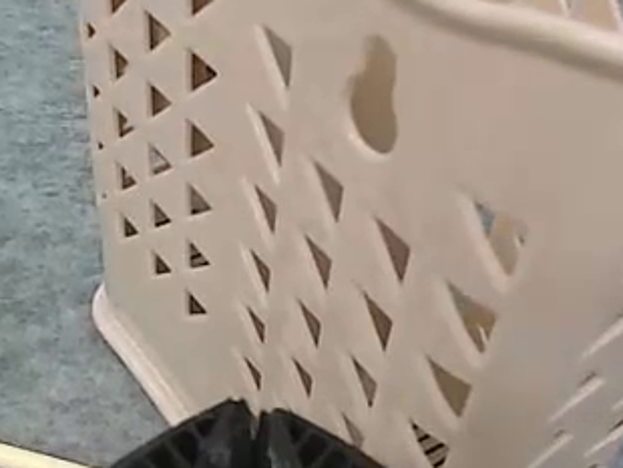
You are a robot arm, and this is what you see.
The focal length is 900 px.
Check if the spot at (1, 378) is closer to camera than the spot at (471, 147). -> No.
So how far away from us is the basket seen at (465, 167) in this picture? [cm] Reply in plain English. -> Its depth is about 11.5 cm.
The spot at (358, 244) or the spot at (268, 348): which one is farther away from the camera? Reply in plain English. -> The spot at (268, 348) is the farther one.
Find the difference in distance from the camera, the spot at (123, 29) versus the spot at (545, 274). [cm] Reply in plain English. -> Around 6.7 cm deeper.
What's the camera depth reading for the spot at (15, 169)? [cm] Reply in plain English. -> It's about 30.8 cm away.
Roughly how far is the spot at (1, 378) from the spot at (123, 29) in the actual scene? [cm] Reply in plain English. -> roughly 11.0 cm
